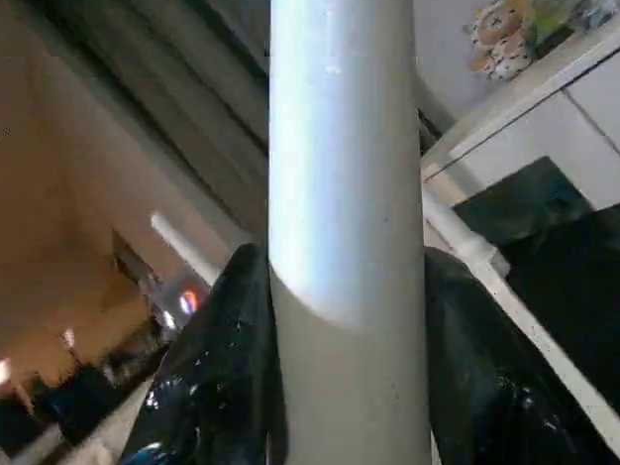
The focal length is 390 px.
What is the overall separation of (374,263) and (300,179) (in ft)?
0.083

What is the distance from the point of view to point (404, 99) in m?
0.095

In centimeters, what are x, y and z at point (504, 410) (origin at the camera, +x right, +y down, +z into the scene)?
(3.2, 3.0, 6.5)

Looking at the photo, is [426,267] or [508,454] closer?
[508,454]

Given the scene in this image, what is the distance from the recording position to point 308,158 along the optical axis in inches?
3.55

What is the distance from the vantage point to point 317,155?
3.52 inches

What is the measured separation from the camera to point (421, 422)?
8.4 centimetres

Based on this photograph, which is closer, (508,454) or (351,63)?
(508,454)

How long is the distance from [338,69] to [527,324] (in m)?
0.330

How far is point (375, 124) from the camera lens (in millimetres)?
90

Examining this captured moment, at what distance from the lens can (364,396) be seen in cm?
8.0

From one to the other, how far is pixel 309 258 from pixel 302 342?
1.8 cm

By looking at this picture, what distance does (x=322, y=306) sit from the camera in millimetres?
84

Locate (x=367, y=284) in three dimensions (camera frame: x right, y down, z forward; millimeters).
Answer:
(12, 11, 84)

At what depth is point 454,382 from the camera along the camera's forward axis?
0.254 ft

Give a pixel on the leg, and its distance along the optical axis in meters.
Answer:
(348, 191), 0.087 meters
